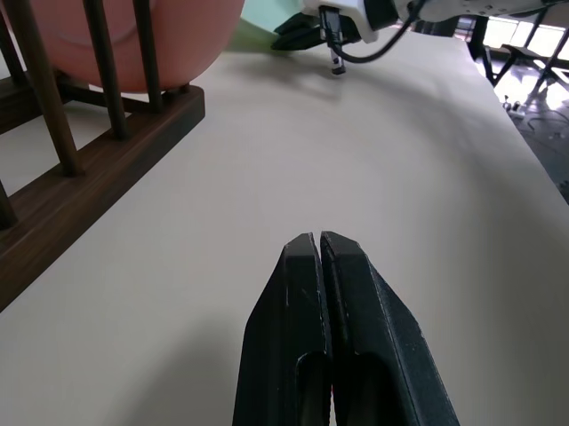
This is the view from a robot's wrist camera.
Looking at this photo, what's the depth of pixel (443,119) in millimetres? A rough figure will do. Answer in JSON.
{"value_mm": 326}
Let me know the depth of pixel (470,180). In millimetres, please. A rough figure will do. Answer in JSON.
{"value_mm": 249}
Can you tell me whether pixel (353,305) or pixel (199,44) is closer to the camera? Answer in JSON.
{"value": "pixel (353,305)"}
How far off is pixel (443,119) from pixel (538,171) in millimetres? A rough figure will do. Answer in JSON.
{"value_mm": 94}
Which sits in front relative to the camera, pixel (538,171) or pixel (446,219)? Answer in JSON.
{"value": "pixel (446,219)"}
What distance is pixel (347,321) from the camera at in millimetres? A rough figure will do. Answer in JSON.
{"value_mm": 63}
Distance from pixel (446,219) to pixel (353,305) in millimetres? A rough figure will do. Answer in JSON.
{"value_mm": 168}
